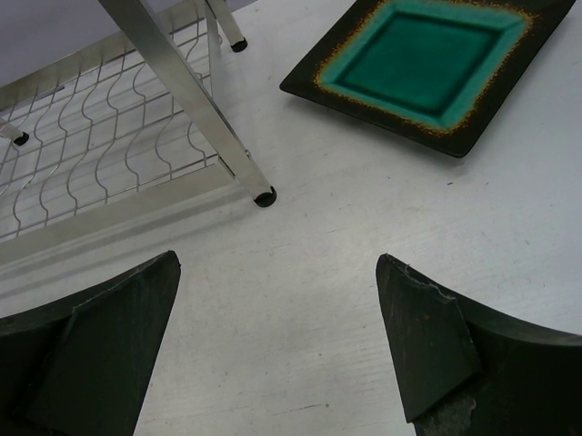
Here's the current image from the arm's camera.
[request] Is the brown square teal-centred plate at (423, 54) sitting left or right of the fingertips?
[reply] Right
